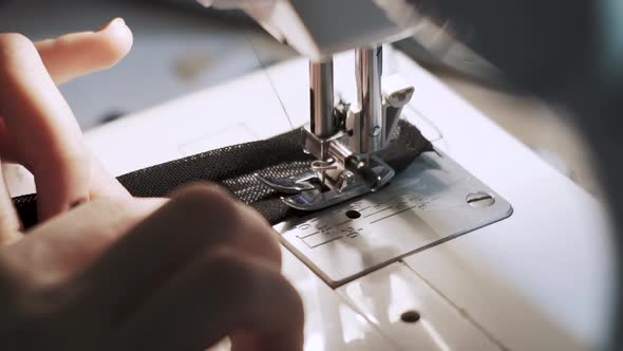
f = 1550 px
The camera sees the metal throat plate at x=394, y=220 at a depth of 361 mm.
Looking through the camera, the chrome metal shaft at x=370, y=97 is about 350 mm away.
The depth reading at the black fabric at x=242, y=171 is 376 mm.
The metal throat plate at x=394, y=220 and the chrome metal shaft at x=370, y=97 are 30 mm apart.
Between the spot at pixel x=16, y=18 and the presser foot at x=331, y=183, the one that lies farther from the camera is the spot at pixel x=16, y=18.
